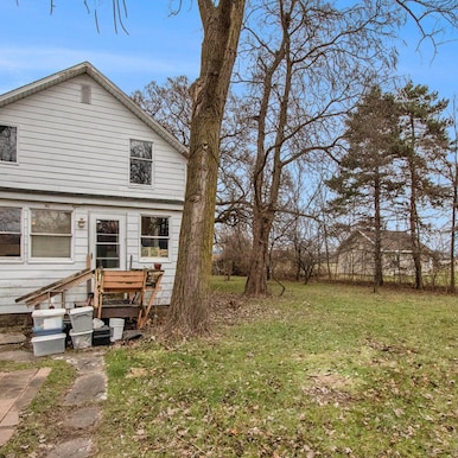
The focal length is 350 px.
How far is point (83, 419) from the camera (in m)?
3.695
